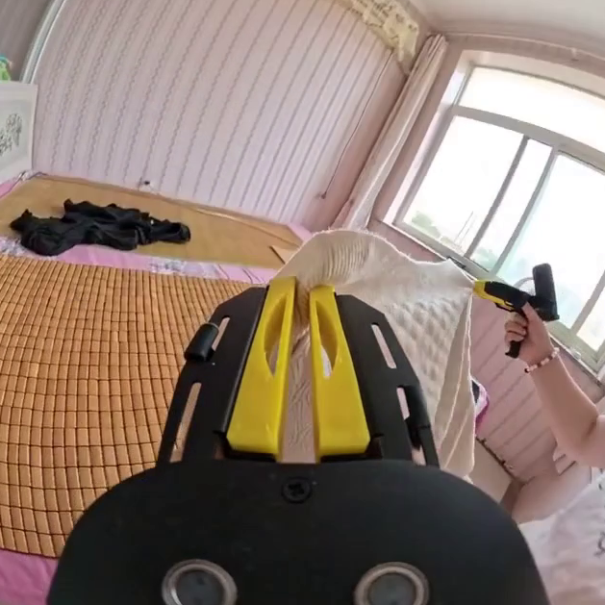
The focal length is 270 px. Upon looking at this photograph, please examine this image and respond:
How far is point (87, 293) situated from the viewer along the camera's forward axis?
682mm

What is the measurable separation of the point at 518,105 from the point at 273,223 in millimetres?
2506

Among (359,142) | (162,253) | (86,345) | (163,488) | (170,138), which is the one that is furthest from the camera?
(359,142)

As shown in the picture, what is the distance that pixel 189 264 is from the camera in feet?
3.63

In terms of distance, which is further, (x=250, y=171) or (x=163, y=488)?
(x=250, y=171)

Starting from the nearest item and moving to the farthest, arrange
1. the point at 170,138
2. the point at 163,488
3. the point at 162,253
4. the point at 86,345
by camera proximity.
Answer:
1. the point at 163,488
2. the point at 86,345
3. the point at 162,253
4. the point at 170,138

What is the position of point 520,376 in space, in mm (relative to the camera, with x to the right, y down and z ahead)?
(1493, 545, 1472)

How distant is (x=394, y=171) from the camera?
2.27 m

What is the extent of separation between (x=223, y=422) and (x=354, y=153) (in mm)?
2665

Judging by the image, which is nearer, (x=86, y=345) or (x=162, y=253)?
(x=86, y=345)

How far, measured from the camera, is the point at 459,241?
202.8 centimetres

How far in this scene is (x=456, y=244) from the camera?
2.05m

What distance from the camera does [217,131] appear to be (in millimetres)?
1626

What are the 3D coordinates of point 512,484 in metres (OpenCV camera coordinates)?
(1.537, 1.401, 1.393)

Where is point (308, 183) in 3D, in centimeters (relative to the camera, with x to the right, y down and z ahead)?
(4.9, -105.3, 224.8)

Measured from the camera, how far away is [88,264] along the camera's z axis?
2.569 feet

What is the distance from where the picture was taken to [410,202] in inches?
91.57

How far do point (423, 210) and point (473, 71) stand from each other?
1663mm

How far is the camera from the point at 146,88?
119.9 cm

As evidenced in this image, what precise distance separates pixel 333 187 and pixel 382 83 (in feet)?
3.71

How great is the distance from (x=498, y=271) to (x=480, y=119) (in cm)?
144.2

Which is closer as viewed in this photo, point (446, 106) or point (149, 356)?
point (149, 356)

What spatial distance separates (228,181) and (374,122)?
4.916 ft
